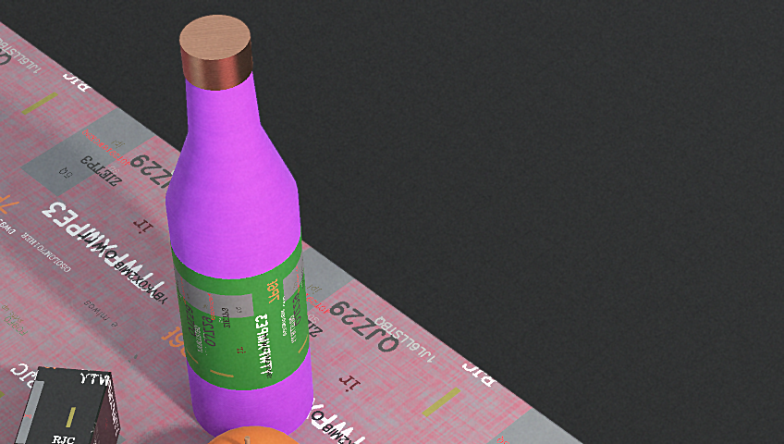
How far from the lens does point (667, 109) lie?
2.475 meters

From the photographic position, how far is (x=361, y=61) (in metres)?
2.546

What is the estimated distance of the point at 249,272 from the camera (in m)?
1.041

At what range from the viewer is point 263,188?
1023 mm

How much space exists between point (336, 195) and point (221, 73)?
141.6 cm

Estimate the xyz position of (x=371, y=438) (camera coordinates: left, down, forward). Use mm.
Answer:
(10, 105, 1123)

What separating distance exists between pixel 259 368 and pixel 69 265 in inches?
6.83

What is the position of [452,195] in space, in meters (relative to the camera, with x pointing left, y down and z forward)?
(-0.062, -0.027, 2.389)

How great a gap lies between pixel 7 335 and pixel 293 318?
181mm

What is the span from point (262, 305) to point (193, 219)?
58 mm

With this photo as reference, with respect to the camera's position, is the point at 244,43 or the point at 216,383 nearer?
the point at 244,43

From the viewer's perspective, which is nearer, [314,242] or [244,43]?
[244,43]

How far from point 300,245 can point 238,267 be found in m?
0.038

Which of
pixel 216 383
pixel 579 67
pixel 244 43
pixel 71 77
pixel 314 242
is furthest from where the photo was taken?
pixel 579 67

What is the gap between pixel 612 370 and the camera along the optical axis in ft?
7.247

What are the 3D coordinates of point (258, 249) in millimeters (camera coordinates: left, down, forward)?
(60, 12, 1033)

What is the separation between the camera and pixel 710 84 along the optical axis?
250.2 centimetres

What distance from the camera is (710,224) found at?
234.8 centimetres

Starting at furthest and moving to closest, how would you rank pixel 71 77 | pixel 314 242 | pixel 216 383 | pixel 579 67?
pixel 579 67
pixel 314 242
pixel 71 77
pixel 216 383

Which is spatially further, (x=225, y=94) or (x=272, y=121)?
(x=272, y=121)

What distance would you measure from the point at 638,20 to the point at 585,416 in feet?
1.929

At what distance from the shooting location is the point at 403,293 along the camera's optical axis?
90.15 inches

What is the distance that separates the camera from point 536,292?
2285mm
